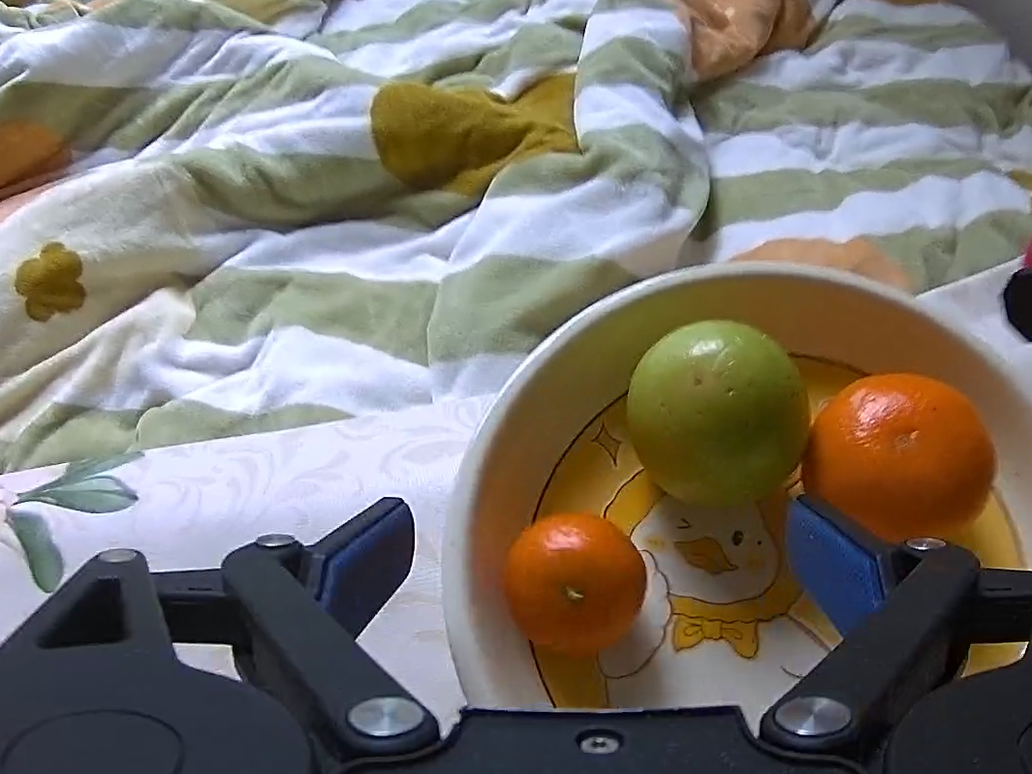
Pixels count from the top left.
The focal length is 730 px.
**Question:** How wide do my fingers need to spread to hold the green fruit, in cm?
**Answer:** 4.9

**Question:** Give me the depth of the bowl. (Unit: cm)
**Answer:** 18.9

